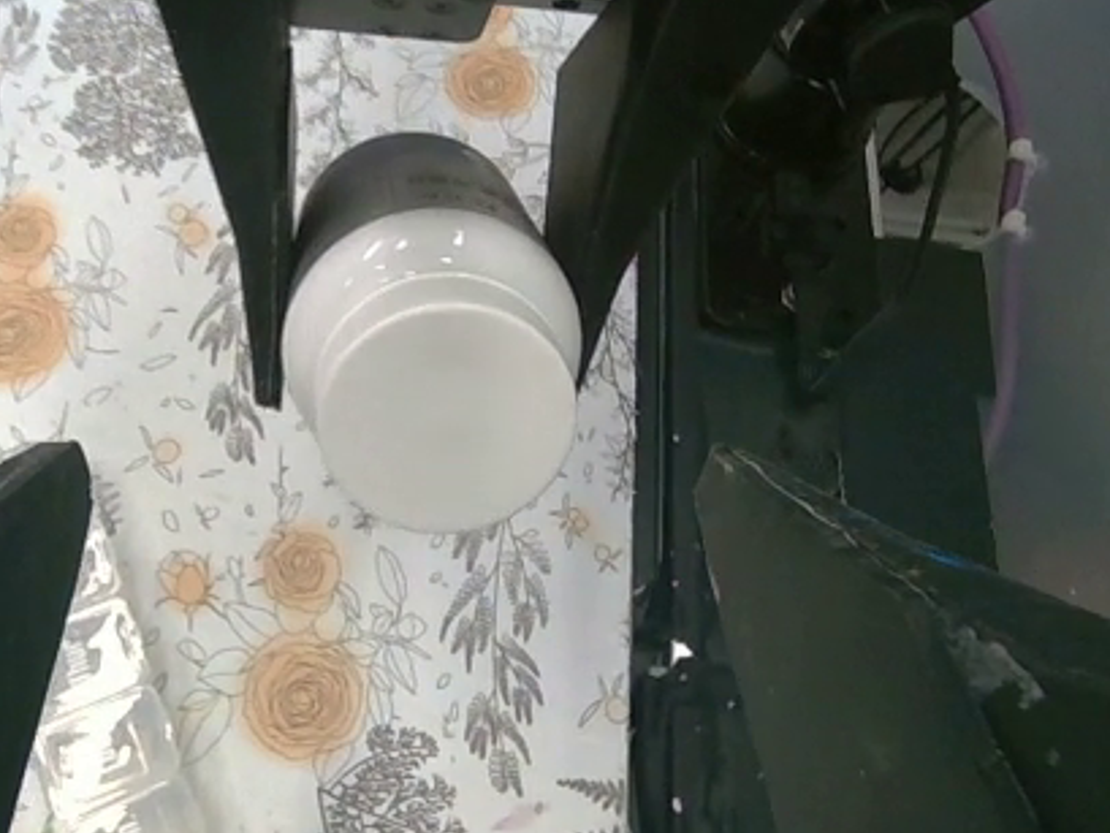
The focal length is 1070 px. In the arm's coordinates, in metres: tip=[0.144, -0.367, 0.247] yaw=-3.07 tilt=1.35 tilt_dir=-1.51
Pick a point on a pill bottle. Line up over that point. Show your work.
Pill bottle: pixel (435, 332)
Spot straight below the gripper: (391, 496)
Error right in the image ≈ 0.005 m
Error up in the image ≈ 0.018 m
Image right, in the arm's axes = (cos(yaw), sin(yaw)) = (cos(-3.07), sin(-3.07)) = (-0.997, -0.072)
Image up, in the arm's axes = (-sin(yaw), cos(yaw)) = (0.072, -0.997)
Move = error right · image right + error up · image up = 0.005 · (-0.997, -0.072) + 0.018 · (0.072, -0.997) = (-0.004, -0.018) m
Target = tip + move = (0.144, -0.367) + (-0.004, -0.018) = (0.140, -0.385) m
Distance to move = √((-0.004)² + (-0.018)²) = 0.018 m
Lined up before the move (within 0.02 m)? 0.018 < 0.02, so yes
